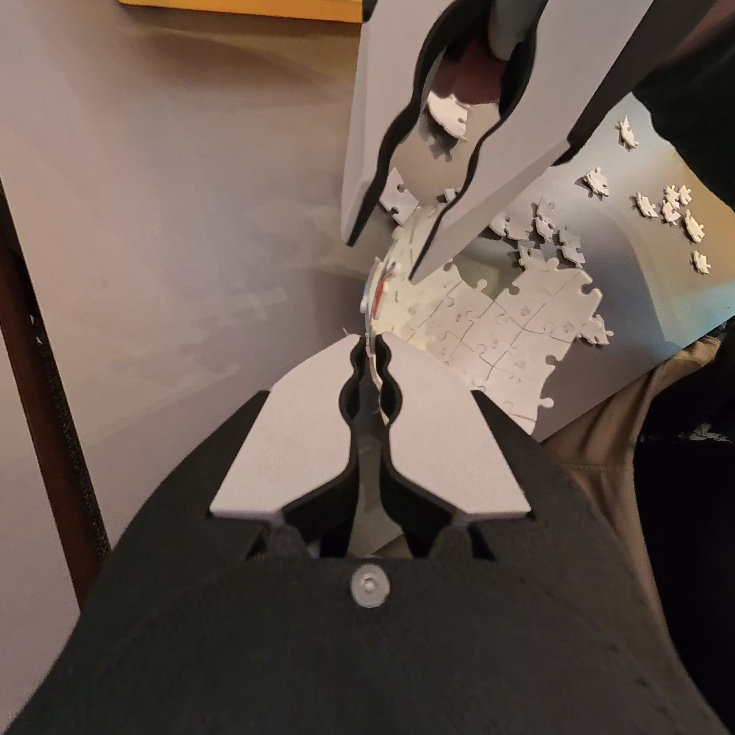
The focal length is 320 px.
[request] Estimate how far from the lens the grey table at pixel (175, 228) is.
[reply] Maybe 14.4cm.
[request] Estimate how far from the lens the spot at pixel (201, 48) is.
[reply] That's 16.5cm.
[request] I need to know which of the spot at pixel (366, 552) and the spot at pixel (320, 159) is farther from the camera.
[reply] The spot at pixel (320, 159), by depth.
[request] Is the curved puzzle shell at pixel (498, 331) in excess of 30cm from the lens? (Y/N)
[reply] N
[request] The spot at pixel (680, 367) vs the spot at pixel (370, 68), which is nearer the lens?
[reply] It looks like the spot at pixel (370, 68) is nearer.
